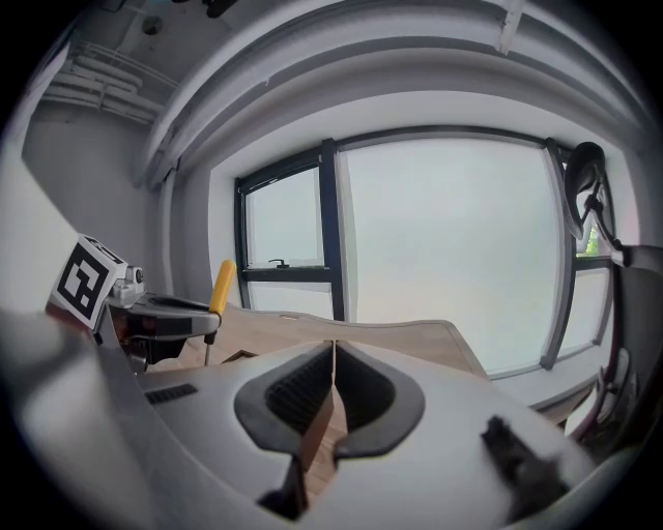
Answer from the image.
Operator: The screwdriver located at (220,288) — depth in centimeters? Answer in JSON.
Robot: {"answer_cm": 16.9}
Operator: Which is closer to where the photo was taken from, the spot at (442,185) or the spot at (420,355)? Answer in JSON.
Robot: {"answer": "spot at (420,355)"}
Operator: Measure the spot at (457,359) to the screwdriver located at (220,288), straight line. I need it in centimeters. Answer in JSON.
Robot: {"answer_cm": 51.7}
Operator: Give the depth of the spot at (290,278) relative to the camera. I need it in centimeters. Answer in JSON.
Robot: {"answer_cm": 112.5}
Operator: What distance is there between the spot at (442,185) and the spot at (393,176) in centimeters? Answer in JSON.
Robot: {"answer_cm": 31.2}
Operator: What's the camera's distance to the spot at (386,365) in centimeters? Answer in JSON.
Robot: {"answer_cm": 7.4}
